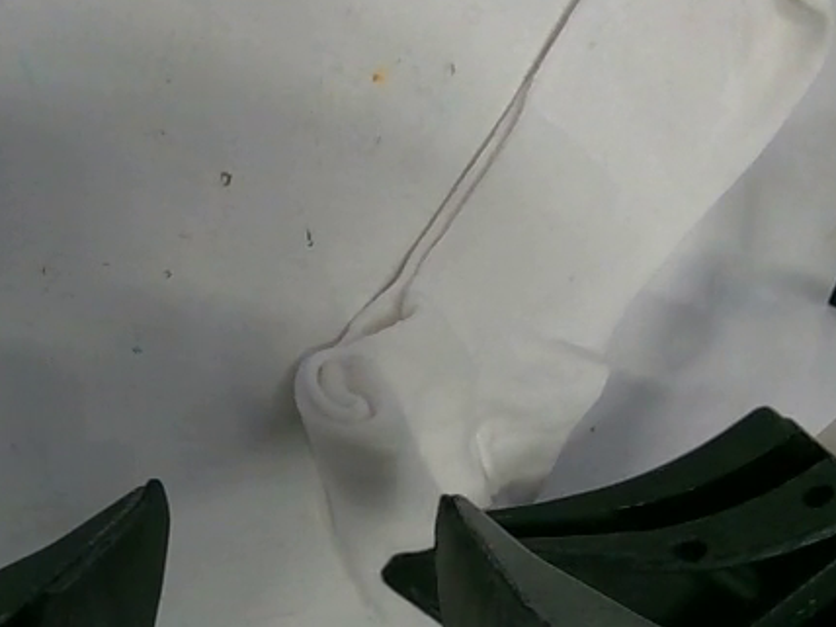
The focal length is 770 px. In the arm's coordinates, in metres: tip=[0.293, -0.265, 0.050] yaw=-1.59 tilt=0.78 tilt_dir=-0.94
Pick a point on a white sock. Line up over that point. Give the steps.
White sock: pixel (458, 383)
Going straight down, the gripper lands at: (199, 433)
Error right in the image ≈ 0.082 m
Error up in the image ≈ -0.006 m (measured in the arm's xy plane; from this camera angle, the point appears above the landing spot)
Image right, in the arm's axes = (cos(yaw), sin(yaw)) = (cos(-1.59), sin(-1.59)) = (-0.019, -1.000)
Image up, in the arm's axes = (-sin(yaw), cos(yaw)) = (1.000, -0.019)
Move = error right × image right + error up × image up = 0.082 × (-0.019, -1.000) + (-0.006) × (1.000, -0.019) = (-0.008, -0.082) m
Target = tip + move = (0.293, -0.265) + (-0.008, -0.082) = (0.285, -0.347) m
Distance to move = √((-0.008)² + (-0.082)²) = 0.082 m
Lined up before the move (within 0.02 m)? 0.082 ≥ 0.02, so no
